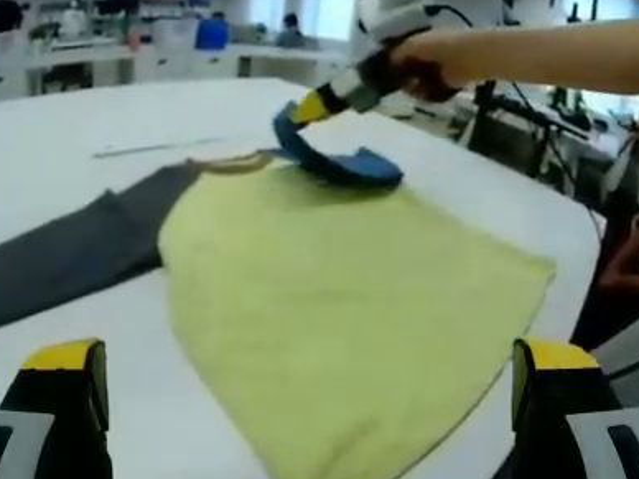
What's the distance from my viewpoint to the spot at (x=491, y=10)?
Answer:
137.8 in
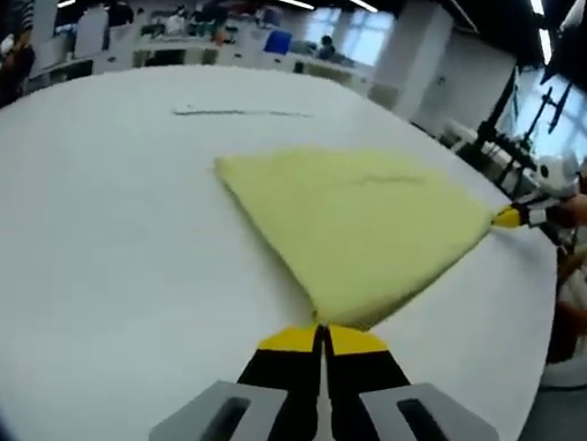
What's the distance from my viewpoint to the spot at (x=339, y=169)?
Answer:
11.8 in
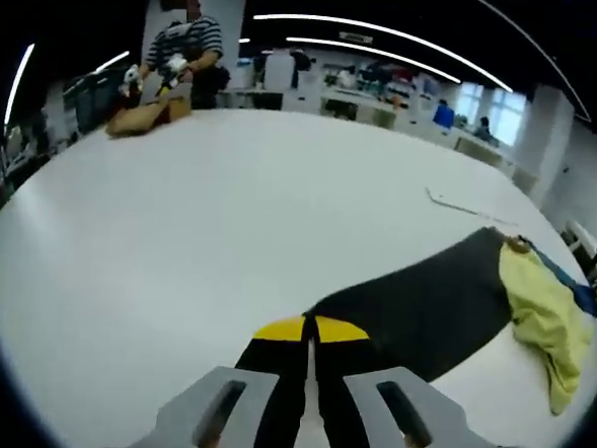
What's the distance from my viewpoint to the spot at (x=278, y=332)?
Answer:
3.6 in
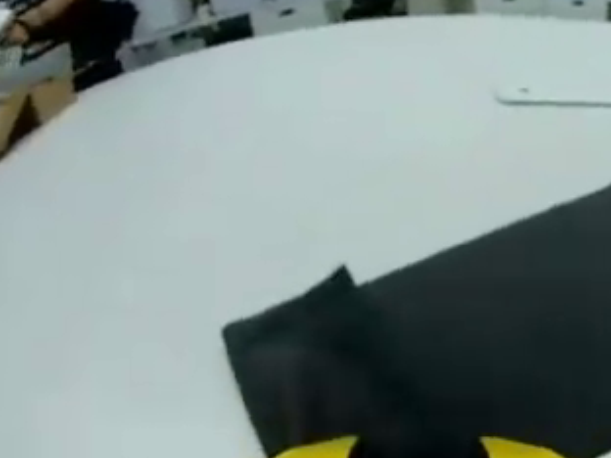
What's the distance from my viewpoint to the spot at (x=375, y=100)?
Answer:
15.1 in
